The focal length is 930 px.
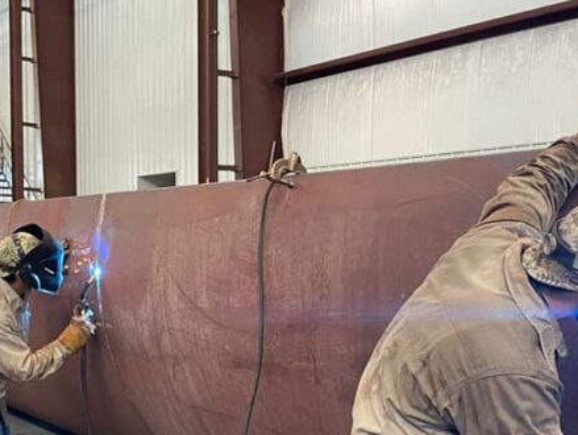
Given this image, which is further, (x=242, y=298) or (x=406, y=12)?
(x=406, y=12)

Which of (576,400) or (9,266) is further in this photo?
(9,266)

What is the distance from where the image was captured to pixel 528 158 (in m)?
2.74

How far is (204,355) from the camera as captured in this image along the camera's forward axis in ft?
13.8

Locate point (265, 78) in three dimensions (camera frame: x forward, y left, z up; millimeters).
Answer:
(9140, 236, 1339)

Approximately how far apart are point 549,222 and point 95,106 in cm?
1021

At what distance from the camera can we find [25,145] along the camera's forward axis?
1386cm

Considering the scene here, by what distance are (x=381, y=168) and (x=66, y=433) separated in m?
4.65

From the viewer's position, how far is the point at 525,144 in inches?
273

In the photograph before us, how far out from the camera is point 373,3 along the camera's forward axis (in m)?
8.25

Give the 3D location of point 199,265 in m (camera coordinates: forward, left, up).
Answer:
(4.21, 0.41, -0.22)

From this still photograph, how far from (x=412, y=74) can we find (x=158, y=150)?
12.8 feet

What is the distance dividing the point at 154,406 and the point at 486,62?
3956 mm

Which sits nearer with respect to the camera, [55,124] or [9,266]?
[9,266]

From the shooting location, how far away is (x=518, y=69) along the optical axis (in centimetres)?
698

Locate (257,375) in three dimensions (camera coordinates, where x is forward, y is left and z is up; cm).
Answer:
(382, 13, -66)

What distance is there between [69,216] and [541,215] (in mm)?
3678

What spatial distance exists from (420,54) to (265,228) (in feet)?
14.4

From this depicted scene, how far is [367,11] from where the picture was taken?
8.30 m

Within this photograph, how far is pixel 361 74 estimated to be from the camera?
8348 millimetres

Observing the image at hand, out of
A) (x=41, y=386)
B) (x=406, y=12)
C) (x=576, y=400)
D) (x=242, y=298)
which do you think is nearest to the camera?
(x=576, y=400)

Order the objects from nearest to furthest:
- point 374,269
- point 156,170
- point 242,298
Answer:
point 374,269
point 242,298
point 156,170

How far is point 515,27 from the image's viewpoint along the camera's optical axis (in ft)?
22.9
